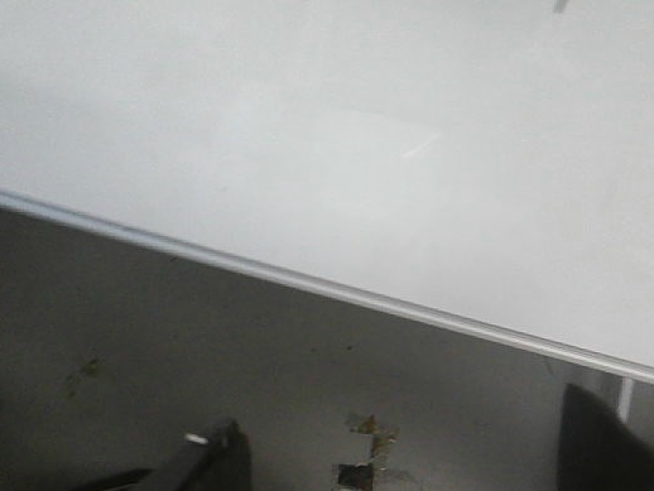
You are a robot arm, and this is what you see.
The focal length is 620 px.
Question: How far apart are the fingertips and the whiteboard at x=564, y=179? Measure in inches. Return JSON.
Answer: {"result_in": 12.4}

